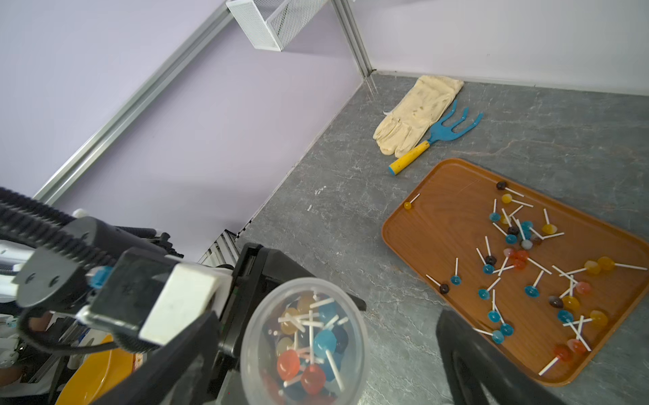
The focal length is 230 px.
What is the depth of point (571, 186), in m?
0.359
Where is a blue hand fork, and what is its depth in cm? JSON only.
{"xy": [442, 132], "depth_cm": 51.8}
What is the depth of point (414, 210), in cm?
46.6
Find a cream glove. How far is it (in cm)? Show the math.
Position in the image: (402, 128)
Endpoints: (382, 152), (447, 77)
Size in pixels = sqrt((447 - 382)**2 + (152 - 77)**2) = 99 px
Real size ~ 24.8 cm
Distance from the camera = focal length * real size / size in pixels = 230 * 24.8 / 99 = 57.6 cm
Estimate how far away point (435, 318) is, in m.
0.363
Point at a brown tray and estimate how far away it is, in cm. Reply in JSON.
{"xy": [436, 232], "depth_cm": 42.3}
